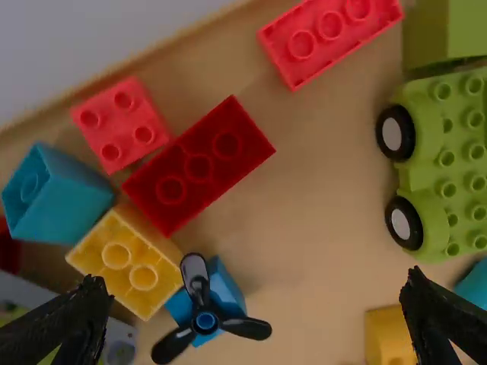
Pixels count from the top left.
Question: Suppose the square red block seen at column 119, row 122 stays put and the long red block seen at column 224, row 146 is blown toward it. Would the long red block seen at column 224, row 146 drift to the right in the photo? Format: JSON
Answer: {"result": "no"}

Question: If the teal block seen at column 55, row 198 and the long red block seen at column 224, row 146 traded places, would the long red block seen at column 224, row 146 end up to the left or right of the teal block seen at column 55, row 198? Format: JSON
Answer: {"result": "left"}

